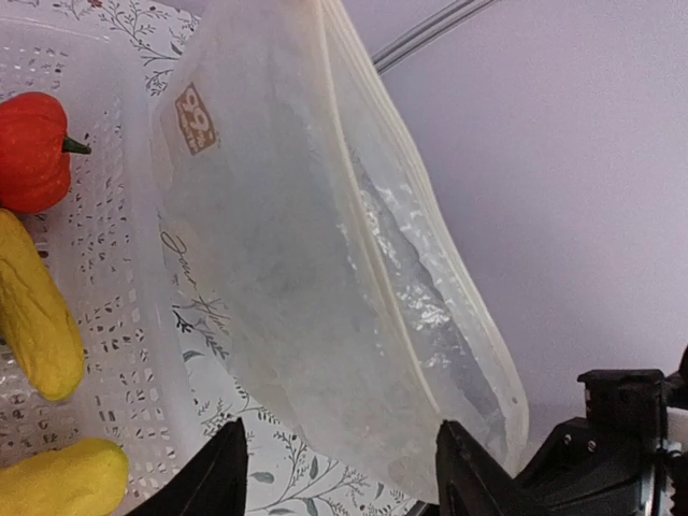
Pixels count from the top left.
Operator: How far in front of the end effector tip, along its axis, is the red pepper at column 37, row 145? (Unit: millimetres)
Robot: About 101 mm along the axis.
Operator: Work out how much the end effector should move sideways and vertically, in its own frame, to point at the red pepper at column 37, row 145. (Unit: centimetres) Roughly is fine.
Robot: Move the gripper 17 cm to the left and 8 cm up.
